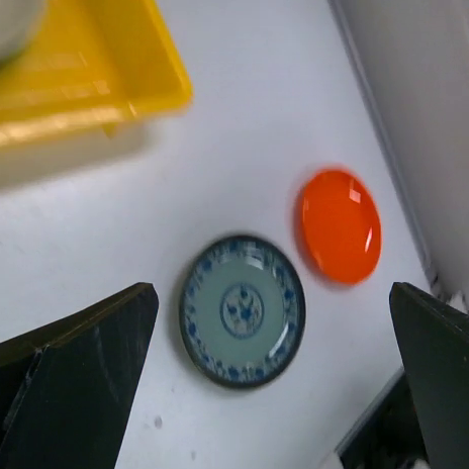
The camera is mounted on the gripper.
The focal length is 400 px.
<question>If a pan meant to centre the yellow plastic bin at pixel (100, 65) went the wrong way, which edge of the view would the yellow plastic bin at pixel (100, 65) drift toward, right or left?
[A] left
[B] right</question>
<answer>[A]</answer>
<question>Does a rightward nudge carry the orange plate at pixel (341, 221) toward the centre or away from the centre of the image?
[A] toward the centre
[B] away from the centre</question>
<answer>[B]</answer>
